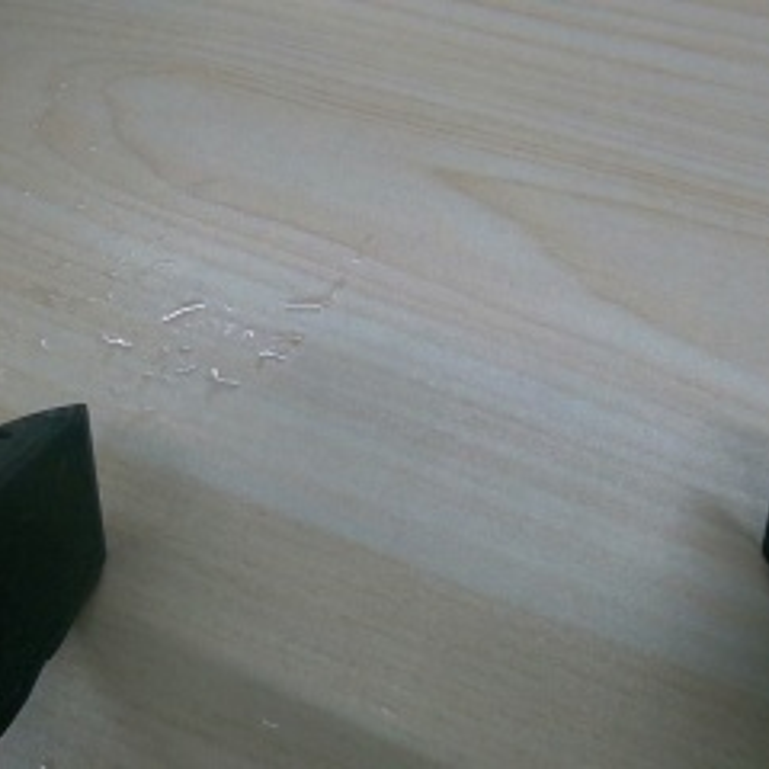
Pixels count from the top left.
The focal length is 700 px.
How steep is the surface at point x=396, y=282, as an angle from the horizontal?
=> 0°
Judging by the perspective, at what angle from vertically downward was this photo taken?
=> 27°
